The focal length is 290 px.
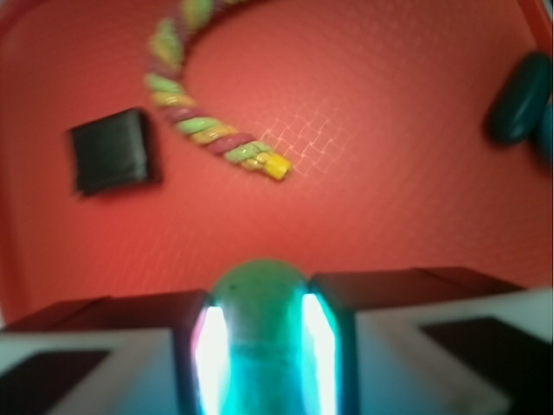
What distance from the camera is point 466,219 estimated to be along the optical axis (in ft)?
0.523

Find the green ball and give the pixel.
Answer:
[260,303]

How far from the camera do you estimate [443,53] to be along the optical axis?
15.7 cm

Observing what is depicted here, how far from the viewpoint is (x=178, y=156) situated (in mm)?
167

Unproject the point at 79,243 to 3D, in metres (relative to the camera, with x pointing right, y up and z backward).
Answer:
(-0.115, -0.020, -0.174)

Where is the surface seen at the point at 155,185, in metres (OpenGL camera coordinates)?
(-0.064, 0.016, -0.169)

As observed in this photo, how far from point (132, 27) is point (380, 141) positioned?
0.165m

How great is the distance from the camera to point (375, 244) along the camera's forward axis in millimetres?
163

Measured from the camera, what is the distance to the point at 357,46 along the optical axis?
159mm

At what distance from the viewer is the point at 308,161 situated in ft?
0.537

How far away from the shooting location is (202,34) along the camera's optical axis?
0.164 m

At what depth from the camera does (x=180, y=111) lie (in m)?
0.162

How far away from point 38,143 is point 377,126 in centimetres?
21.1

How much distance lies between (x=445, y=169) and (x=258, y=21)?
0.138 meters

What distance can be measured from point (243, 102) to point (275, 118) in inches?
0.83
